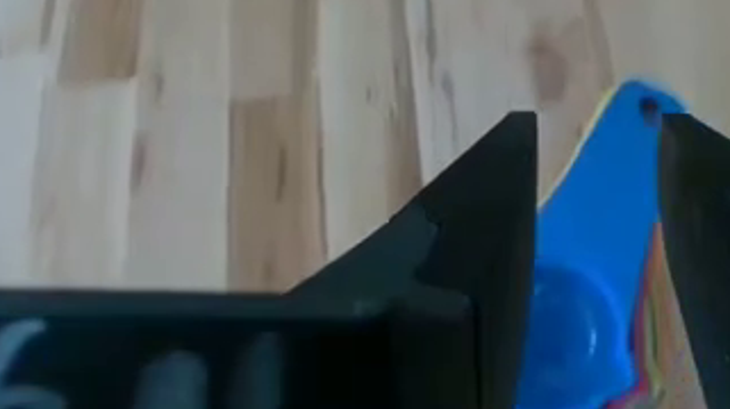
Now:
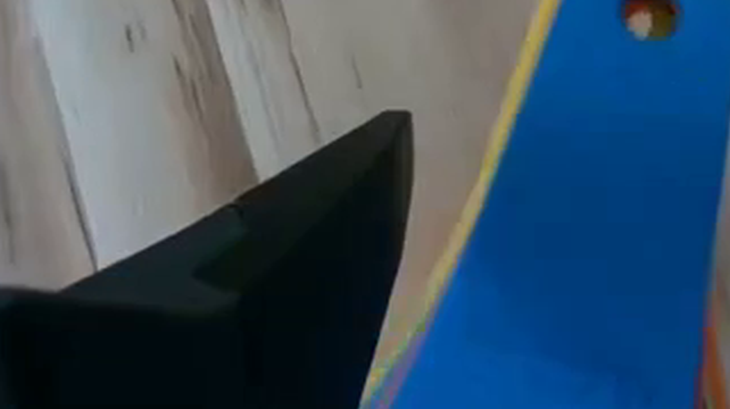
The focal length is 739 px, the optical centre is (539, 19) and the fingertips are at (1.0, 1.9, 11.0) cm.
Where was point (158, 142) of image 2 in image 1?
[372, 152]
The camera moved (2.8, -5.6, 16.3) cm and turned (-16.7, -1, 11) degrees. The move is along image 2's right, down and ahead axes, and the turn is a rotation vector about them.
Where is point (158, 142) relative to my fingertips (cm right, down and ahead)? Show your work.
In image 1: (372, 152)
Lens distortion: small
Without the rotation = (372, 152) rotated by (16.7, 1, -11) degrees = (395, -36)
Parallax in x = 395 - 158 = 237 px
Pixels from centre = 395 - 539 = -144 px
Depth = (focal length · move right - pixels from centre · move ahead) / parallax = (739 · 2.8 - (-144) · 16.3) / 237 = (2069.2 - (-2347.2)) / 237 = 4416.4 / 237 = 18.6 cm
Right of the camera = (x - centre x) · depth / focal length = (158 - 539) · 18.6 / 739 = -9.6 cm
Down from the camera = (y - centre y) · depth / focal length = (142 - 19) · 18.6 / 739 = 3.1 cm
Offset = (right, down, depth) - fingertips = (-9.6, 3.1, 18.6) - (1.0, 1.9, 11.0) = (-10.6, 1.2, 7.6) cm
If I closed now, would that point be between the fingertips? no
